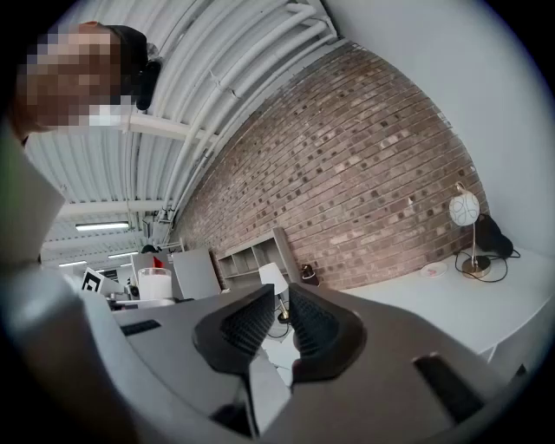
<question>The point at column 291, row 150 is how far from the point at column 274, row 199? (Unit: m) Answer in JSON.</question>
<answer>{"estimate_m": 0.410}</answer>
<question>Camera-to-point at column 342, row 129 range? (Unit: m) Answer in JSON.</question>
<answer>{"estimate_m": 0.711}</answer>
<question>What's the camera's distance to the point at column 337, row 249? (Unit: m) Answer in JSON.</question>
<answer>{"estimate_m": 0.802}</answer>
<question>How distant is the point at column 266, row 255 from the point at column 337, row 249? (Unit: m) Answer in JSON.</question>
<answer>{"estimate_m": 0.600}</answer>
<question>What's the distance from my viewpoint to the point at column 274, row 199? (Unit: m) Answer in JSON.</question>
<answer>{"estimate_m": 1.060}</answer>
<question>Along the viewing direction, how far away is the point at column 317, row 164? (Unit: m) Answer in JSON.</question>
<answer>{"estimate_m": 0.836}</answer>
